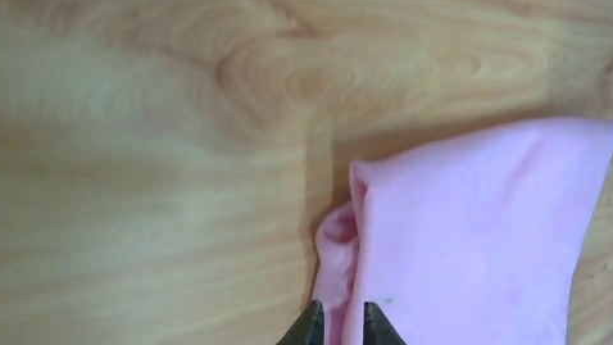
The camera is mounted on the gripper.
1. How much do the fingers need to go left or right to get in line with the pink fabric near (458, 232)? Reply in plain English.
Just about 60 millimeters to the right.
2. What depth would a depth sensor at the camera report for the pink fabric? Reply in plain English.
The camera is 263 millimeters from the pink fabric.
